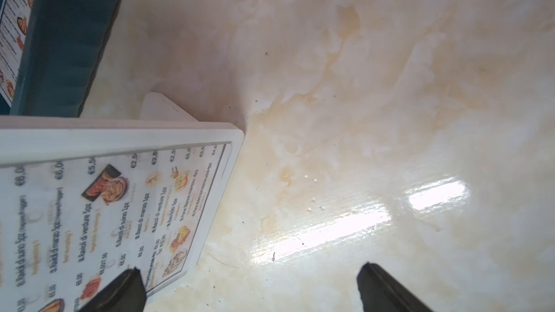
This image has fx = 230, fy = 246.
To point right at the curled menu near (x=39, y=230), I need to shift 10.0 cm to the left and 0.8 cm up.
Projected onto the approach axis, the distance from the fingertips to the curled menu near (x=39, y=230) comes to 1.7 cm.
